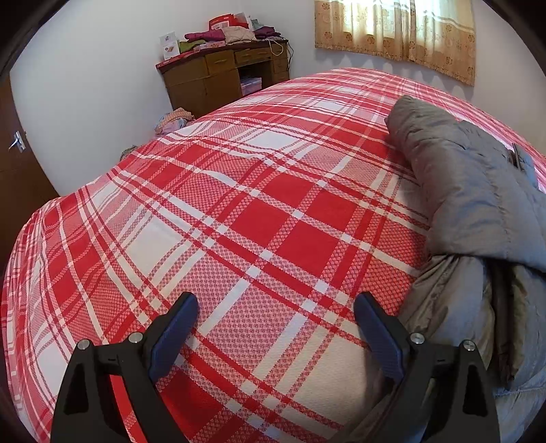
The surface at <275, 187> and the brown worktop seen at <222, 73> sit about 147 centimetres from each other.
The distance of the surface at <263, 247> from the surface at <263, 145> is about 13 centimetres.
The surface at <233, 232> lies at roughly 14 centimetres from the camera.
Along the optical axis, the brown worktop seen at <222, 73> lies beyond the surface at <275, 187> by 94 centimetres.
